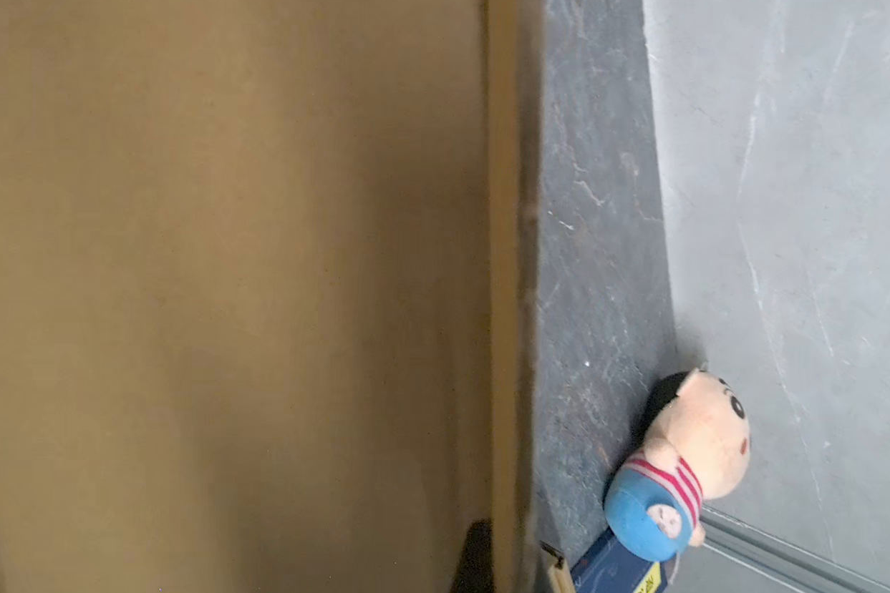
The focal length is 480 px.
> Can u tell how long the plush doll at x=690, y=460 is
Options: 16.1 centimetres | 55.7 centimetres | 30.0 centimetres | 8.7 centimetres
16.1 centimetres
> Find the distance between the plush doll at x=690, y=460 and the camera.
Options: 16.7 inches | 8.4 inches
16.7 inches
